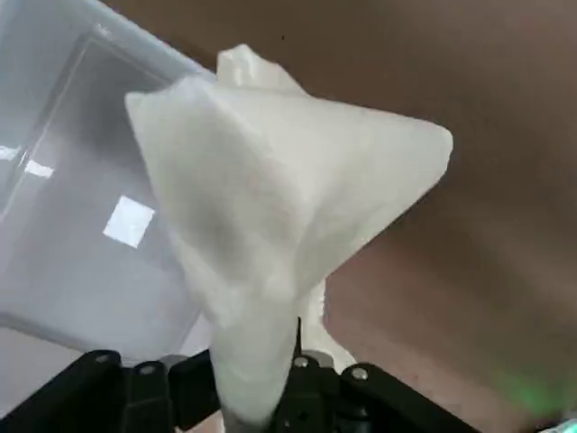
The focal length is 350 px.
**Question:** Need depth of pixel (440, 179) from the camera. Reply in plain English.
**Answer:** I'd estimate 16.6 inches.

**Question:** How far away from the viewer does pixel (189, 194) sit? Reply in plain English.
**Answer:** Roughly 5.2 inches.

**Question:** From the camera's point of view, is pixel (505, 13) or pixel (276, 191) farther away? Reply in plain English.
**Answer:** The farther one is pixel (505, 13).

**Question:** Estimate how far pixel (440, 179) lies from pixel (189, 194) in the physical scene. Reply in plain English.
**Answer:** It comes to 14.4 inches.

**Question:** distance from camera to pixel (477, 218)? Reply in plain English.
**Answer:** Maybe 17.6 inches.

